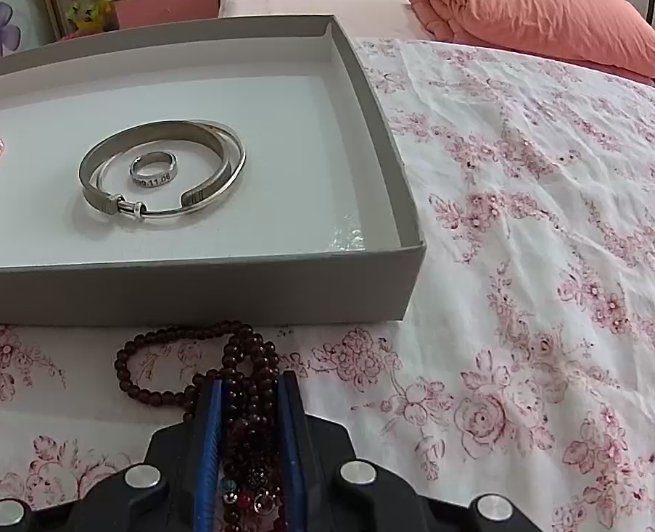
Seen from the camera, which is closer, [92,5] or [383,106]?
[383,106]

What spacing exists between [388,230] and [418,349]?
0.139 ft

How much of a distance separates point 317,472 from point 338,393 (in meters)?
0.052

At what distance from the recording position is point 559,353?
0.474ft

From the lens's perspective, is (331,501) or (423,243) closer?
(331,501)

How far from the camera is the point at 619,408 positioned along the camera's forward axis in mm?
131

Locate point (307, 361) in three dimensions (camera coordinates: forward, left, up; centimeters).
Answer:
(13.8, 0.6, -3.0)

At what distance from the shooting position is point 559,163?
0.739 feet

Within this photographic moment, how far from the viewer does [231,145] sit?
0.204 metres

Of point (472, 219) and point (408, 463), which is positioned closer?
point (408, 463)

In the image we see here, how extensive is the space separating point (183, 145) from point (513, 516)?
0.205 m

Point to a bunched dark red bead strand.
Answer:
(207, 359)

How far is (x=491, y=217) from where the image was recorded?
0.188 m

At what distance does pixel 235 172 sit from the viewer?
18.4 cm

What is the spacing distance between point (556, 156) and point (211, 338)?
21.1cm

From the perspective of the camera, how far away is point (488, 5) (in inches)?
34.31

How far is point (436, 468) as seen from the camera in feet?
0.386

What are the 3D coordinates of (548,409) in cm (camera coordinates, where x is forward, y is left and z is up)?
(13.1, -7.5, -4.6)
